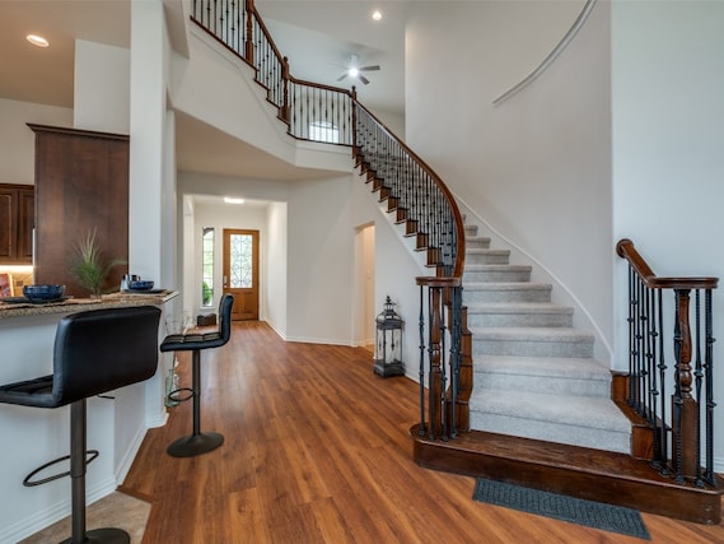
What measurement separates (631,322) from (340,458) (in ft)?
6.76

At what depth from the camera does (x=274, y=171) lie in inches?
226

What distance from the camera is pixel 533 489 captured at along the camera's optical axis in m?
1.99

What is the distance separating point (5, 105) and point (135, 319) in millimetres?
5007

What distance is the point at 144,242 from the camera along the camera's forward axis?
2.67 metres

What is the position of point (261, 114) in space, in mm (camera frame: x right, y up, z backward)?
(-1243, 1966, -4616)

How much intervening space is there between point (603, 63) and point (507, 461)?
8.79 feet

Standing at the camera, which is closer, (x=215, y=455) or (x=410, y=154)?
(x=215, y=455)

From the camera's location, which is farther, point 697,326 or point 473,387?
point 473,387

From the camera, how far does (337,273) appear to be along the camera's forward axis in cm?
612

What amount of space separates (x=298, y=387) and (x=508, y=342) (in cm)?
221

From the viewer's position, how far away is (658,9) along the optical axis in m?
2.22

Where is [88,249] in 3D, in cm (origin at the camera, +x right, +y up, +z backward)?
(-179, 15, -249)

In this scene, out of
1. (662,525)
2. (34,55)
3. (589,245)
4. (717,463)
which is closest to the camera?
(662,525)

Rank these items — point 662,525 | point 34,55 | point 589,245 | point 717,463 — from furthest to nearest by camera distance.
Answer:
point 34,55, point 589,245, point 717,463, point 662,525

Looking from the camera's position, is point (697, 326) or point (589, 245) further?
point (589, 245)

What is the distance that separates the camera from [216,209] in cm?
897

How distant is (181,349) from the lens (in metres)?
2.51

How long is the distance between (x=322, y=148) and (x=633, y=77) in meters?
4.23

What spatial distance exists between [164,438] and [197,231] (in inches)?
271

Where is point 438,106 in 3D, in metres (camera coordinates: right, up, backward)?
(1.09, 2.35, -5.14)

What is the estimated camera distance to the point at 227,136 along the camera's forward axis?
413cm

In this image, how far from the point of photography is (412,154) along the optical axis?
4.14 meters
